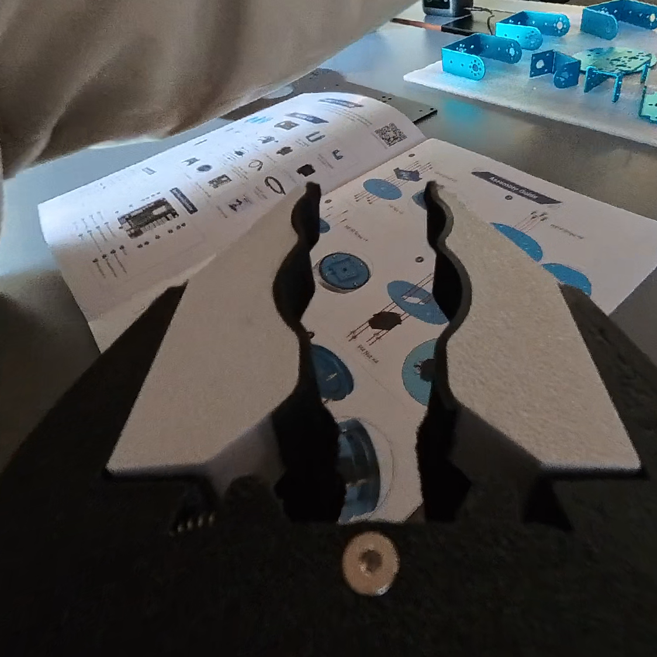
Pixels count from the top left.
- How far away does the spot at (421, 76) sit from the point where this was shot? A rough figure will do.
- ~47 cm
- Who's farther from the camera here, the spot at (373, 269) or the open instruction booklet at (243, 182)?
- the open instruction booklet at (243, 182)
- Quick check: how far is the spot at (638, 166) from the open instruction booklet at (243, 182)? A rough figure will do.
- ~29 cm
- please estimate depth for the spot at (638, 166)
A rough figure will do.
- ~29 cm
